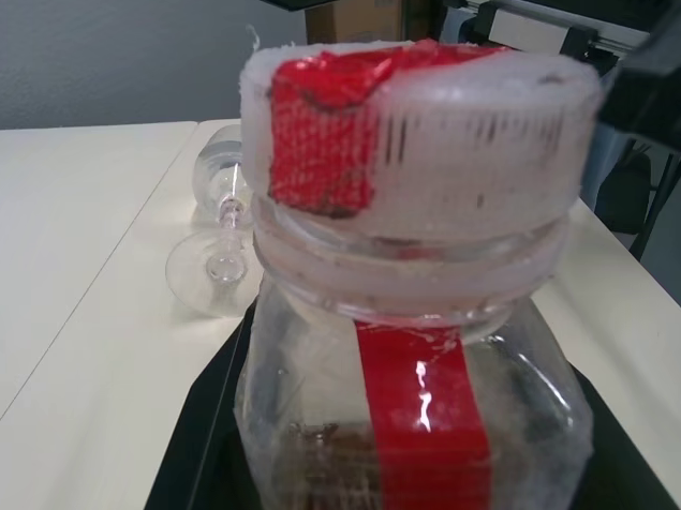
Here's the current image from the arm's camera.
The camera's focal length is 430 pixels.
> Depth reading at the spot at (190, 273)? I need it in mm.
302 mm
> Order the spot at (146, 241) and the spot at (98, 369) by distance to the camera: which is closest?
The spot at (98, 369)
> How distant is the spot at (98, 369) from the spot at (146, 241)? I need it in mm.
124 mm
